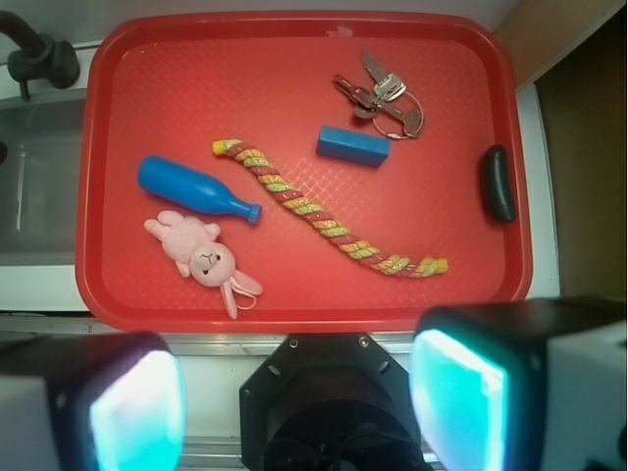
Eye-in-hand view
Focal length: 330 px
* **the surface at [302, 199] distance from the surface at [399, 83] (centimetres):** 14.9
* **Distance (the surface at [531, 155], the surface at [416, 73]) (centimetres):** 14.0
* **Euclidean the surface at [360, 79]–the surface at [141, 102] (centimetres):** 21.2
